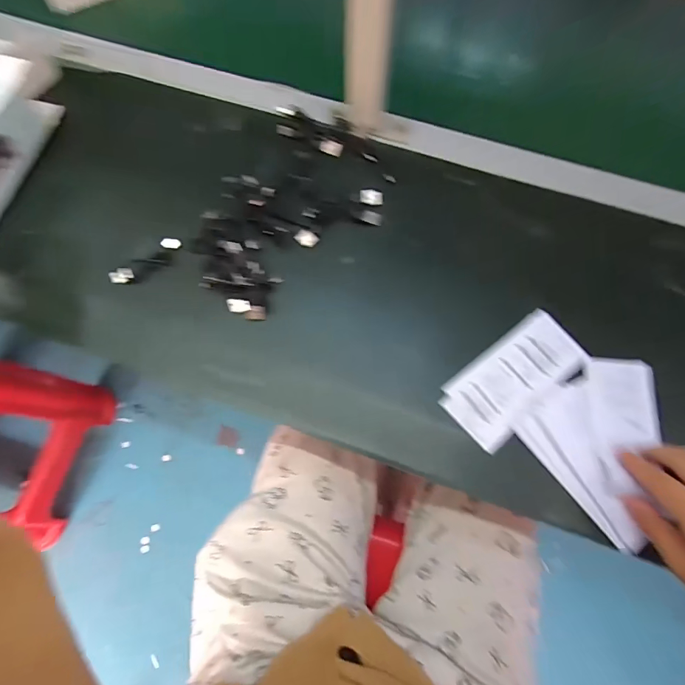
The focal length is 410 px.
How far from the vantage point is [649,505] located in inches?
11.86

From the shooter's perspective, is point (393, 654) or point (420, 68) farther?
point (420, 68)

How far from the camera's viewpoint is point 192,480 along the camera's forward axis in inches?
41.84

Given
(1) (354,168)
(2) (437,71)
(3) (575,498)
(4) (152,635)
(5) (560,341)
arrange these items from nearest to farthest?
1. (3) (575,498)
2. (5) (560,341)
3. (1) (354,168)
4. (4) (152,635)
5. (2) (437,71)

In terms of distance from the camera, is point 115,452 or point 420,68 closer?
point 115,452

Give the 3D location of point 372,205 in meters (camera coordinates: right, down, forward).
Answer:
(0.029, -0.135, 0.407)

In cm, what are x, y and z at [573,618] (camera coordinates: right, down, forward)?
(61.6, 73.5, 110.2)

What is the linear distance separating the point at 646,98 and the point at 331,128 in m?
1.121

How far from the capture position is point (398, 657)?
1.242 feet

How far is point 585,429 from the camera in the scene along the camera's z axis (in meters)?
0.341

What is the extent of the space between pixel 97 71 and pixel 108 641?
1.125m

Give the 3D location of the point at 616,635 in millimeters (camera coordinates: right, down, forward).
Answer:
(673, 718, 1016)

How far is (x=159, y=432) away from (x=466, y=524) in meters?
0.880

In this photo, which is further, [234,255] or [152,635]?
[152,635]

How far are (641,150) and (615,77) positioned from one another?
0.222m

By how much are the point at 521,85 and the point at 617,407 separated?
51.95 inches

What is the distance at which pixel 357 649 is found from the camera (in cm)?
38.2

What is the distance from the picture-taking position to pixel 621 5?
1.017 metres

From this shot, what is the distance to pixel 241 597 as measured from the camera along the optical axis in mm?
429

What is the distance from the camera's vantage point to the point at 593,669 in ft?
3.459

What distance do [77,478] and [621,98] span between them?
172.7 cm

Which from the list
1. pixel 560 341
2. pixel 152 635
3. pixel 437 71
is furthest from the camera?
pixel 437 71

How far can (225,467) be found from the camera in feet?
3.506
